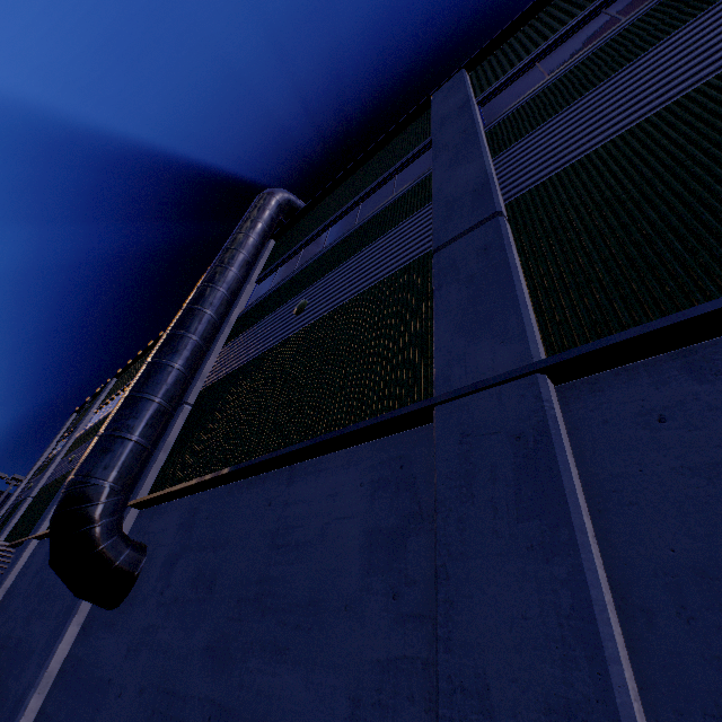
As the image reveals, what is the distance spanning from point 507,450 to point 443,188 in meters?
4.71

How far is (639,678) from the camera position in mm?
1723

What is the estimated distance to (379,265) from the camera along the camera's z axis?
6.30 m

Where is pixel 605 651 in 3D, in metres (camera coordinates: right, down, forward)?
(1.15, 1.37, 1.70)

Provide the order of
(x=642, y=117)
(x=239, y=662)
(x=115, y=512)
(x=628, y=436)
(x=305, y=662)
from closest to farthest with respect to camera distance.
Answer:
(x=628, y=436) < (x=305, y=662) < (x=239, y=662) < (x=642, y=117) < (x=115, y=512)

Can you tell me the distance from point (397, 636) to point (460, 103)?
9250mm

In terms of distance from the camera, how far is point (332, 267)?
7.86m

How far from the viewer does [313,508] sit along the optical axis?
12.9 feet

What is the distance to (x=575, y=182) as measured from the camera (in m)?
4.08

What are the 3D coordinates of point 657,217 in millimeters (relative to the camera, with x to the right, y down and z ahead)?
(2549, -1238, 3107)

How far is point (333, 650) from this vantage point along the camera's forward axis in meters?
2.84

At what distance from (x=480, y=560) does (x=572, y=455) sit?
0.95 meters

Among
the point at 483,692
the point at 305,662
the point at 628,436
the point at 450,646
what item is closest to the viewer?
the point at 483,692

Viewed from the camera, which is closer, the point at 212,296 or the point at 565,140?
the point at 565,140

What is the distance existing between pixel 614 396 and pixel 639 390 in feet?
0.47

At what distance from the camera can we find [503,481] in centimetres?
248

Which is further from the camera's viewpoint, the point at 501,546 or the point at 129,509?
the point at 129,509

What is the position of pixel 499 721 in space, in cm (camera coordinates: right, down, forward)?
(69, 180, 180)

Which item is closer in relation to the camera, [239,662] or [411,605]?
[411,605]

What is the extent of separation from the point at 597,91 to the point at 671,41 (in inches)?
31.7

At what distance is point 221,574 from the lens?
4328mm

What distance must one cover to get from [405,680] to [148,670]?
12.0 ft

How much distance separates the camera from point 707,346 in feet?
7.57
